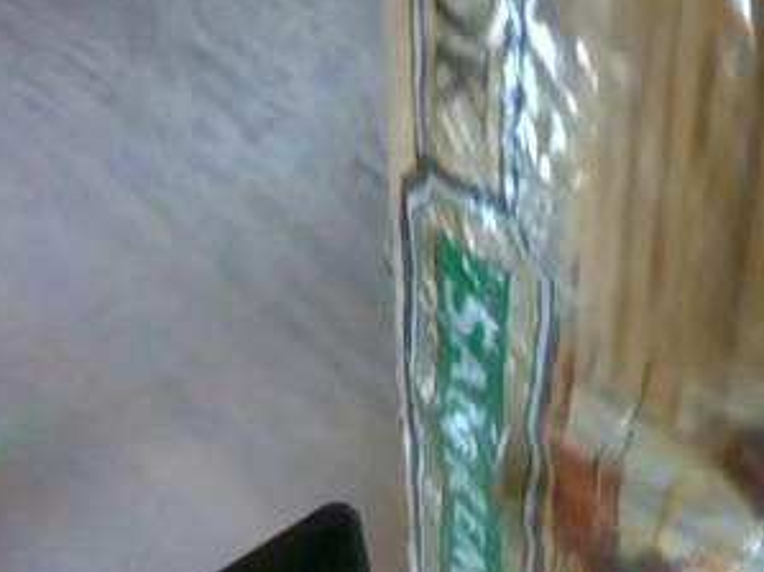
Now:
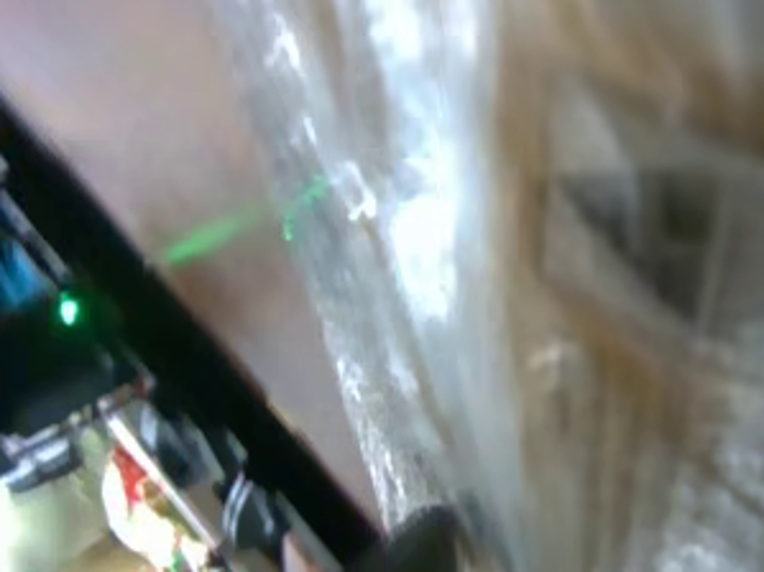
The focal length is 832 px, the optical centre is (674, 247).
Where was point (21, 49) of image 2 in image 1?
out of view
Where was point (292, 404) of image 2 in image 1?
out of view
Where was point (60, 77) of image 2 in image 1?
out of view
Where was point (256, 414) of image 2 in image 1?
out of view
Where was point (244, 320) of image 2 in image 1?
out of view
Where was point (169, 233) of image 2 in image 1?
out of view
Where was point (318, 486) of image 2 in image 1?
out of view
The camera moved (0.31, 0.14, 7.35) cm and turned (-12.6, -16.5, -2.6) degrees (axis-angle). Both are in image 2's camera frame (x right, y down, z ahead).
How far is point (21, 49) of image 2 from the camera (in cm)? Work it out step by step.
In image 1: out of view, so can't triangulate
Depth ≈ 34.3 cm
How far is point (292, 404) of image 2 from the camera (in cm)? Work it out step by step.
In image 1: out of view, so can't triangulate
Depth ≈ 33.7 cm
